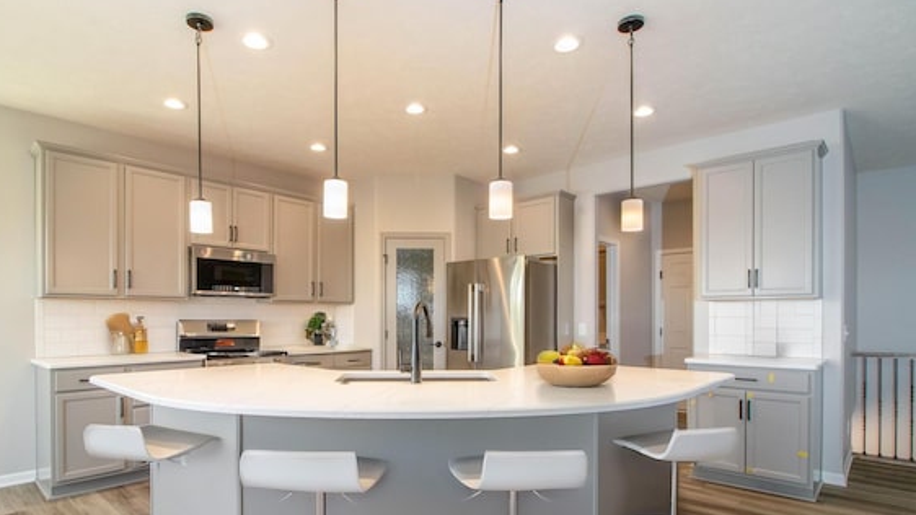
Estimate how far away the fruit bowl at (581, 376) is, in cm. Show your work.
Edge pixels: (537, 373), (615, 373)
Actual size: about 34.0 cm
Size in pixels = 615 - 537 = 78 px
Focal length: about 530 px
Depth = focal length * actual size / size in pixels = 530 * 34.0 / 78 = 231.0 cm
